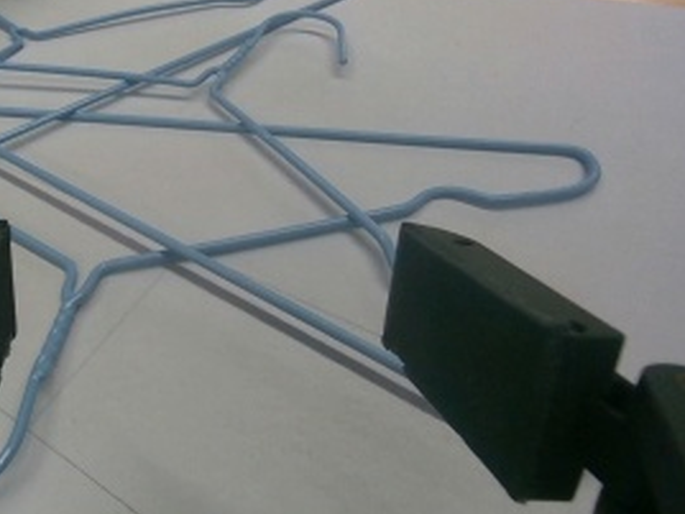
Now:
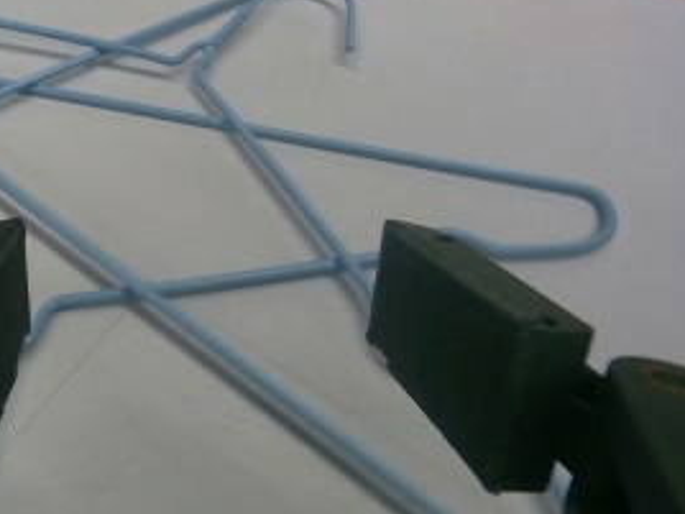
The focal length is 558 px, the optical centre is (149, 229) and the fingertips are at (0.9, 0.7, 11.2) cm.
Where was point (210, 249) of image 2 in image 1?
[237, 218]
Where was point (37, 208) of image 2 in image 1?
[81, 200]
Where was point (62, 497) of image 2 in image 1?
[118, 416]
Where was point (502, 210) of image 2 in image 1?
[495, 170]
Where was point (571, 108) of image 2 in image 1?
[547, 90]
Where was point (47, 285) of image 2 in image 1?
[95, 255]
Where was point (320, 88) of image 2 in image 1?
[321, 94]
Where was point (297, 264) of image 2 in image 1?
[314, 222]
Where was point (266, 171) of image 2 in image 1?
[281, 158]
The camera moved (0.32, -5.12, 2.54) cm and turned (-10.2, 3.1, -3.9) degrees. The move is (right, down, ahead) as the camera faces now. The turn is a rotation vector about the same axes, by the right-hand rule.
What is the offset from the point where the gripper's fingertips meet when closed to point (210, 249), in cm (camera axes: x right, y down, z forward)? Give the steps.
Match in image 1: (237, 218)
Lens distortion: small
Without the rotation = (237, 218) rotated by (10.2, -3.1, 3.9) degrees = (212, 123)
Parallax in y = 123 - 249 = -126 px
Pixels from centre = 123 - 229 = -106 px
Depth = (focal length * move down - pixels from centre * move ahead) / parallax = (558 * (-5.12) - (-106) * 2.54) / (-126) = (-2856.96 - (-269.24)) / (-126) = -2587.72 / (-126) = 20.5 cm
Right of the camera = (x - centre x) * depth / focal length = (210 - 149) * 20.5 / 558 = 2.2 cm
Down from the camera = (y - centre y) * depth / focal length = (249 - 229) * 20.5 / 558 = 0.7 cm
Offset = (right, down, depth) - fingertips = (2.2, 0.7, 20.5) - (0.9, 0.7, 11.2) = (1.3, 0.0, 9.3) cm
If I closed now, would that point be between the fingertips? no
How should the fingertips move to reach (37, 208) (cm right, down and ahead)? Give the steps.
Match in image 1: (81, 200)
Lens distortion: small
Without the rotation = (81, 200) rotated by (10.2, -3.1, 3.9) degrees = (54, 92)
Parallax in y = 92 - 208 = -116 px
Pixels from centre = 92 - 229 = -137 px
Depth = (focal length * move down - pixels from centre * move ahead) / parallax = (558 * (-5.12) - (-137) * 2.54) / (-116) = (-2856.96 - (-347.98)) / (-116) = -2508.98 / (-116) = 21.6 cm
Right of the camera = (x - centre x) * depth / focal length = (37 - 149) * 21.6 / 558 = -4.3 cm
Down from the camera = (y - centre y) * depth / focal length = (208 - 229) * 21.6 / 558 = -0.8 cm
Offset = (right, down, depth) - fingertips = (-4.3, -0.8, 21.6) - (0.9, 0.7, 11.2) = (-5.2, -1.5, 10.4) cm
If I closed now, would that point be between the fingertips? no
